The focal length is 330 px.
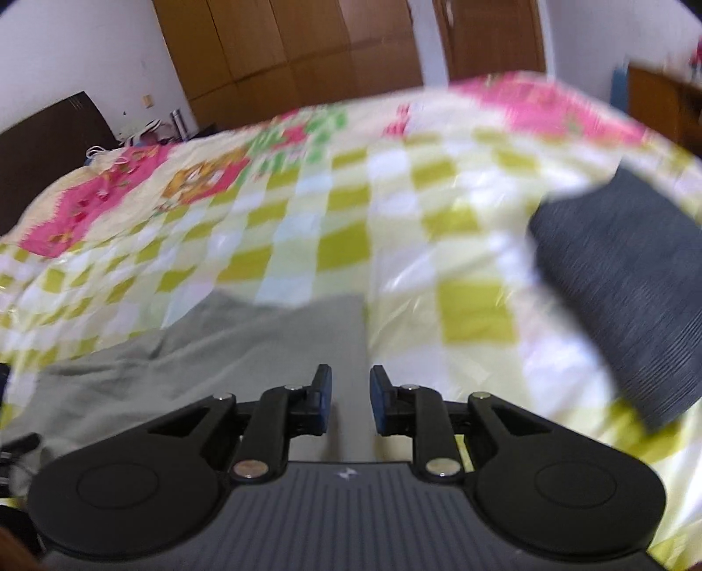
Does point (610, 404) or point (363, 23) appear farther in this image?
point (363, 23)

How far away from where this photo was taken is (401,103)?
0.695 m

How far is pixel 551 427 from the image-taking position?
0.064 meters

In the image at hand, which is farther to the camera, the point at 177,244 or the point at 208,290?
the point at 177,244

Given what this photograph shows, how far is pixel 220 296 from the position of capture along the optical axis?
10.42 inches

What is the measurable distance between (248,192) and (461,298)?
402mm

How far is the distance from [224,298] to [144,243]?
35.1 cm

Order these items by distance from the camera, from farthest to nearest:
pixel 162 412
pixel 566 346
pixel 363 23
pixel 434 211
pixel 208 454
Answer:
pixel 363 23
pixel 434 211
pixel 162 412
pixel 566 346
pixel 208 454

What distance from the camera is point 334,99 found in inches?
74.56

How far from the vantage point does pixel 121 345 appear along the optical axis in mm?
275

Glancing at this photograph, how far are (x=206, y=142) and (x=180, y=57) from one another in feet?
4.715

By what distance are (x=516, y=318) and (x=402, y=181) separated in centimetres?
23.6

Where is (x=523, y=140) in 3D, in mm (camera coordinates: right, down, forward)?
(260, -229, 393)

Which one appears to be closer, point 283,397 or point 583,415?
point 283,397

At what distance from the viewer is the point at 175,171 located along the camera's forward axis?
2.941ft

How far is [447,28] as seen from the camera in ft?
5.917

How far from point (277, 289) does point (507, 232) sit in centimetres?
21.5

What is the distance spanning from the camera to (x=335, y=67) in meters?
1.740

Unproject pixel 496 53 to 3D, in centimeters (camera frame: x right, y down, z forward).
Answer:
(118.6, -193.4, 187.0)

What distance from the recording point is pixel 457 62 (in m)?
1.998

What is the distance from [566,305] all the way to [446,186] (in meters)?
0.192

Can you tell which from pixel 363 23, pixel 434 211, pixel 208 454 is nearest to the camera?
pixel 208 454

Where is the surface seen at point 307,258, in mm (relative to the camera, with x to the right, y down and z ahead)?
(-39, -38, 320)
